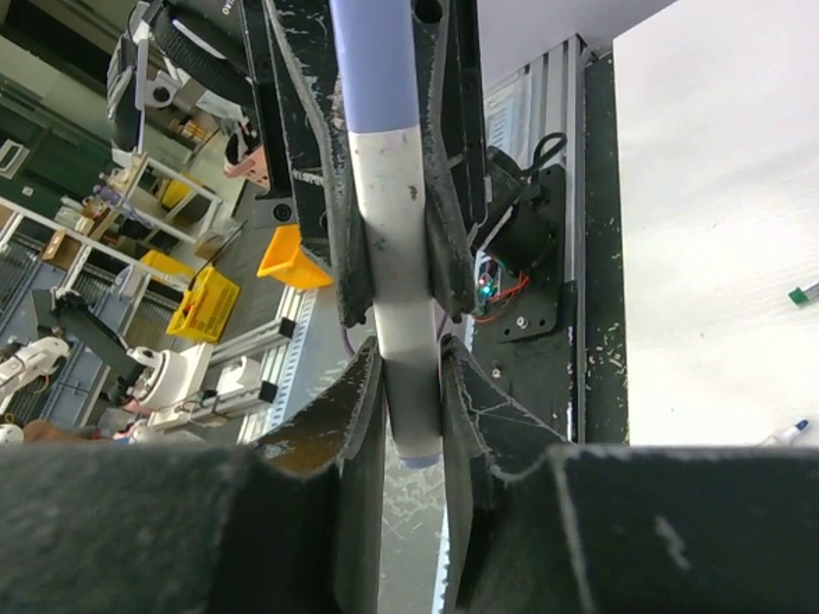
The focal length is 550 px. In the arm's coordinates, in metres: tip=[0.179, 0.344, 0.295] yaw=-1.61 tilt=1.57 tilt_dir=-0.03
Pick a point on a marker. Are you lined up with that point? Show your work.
Marker: pixel (801, 425)
Going straight down, the gripper lands at: (757, 534)
Gap right in the image ≈ 0.045 m
Gap up in the image ≈ 0.053 m
Image right, in the arm's axes = (cos(yaw), sin(yaw)) = (cos(-1.61), sin(-1.61)) = (-0.039, -0.999)
Image up, in the arm's axes = (-sin(yaw), cos(yaw)) = (0.999, -0.039)
Move = gap right · image right + gap up · image up = 0.045 · (-0.039, -0.999) + 0.053 · (0.999, -0.039) = (0.051, -0.047) m
Goal = tip + move = (0.179, 0.344) + (0.051, -0.047) = (0.230, 0.297) m
Length of the move = √(0.051² + (-0.047)²) = 0.069 m
Lined up (within 0.02 m)? 0.069 ≥ 0.02, so no
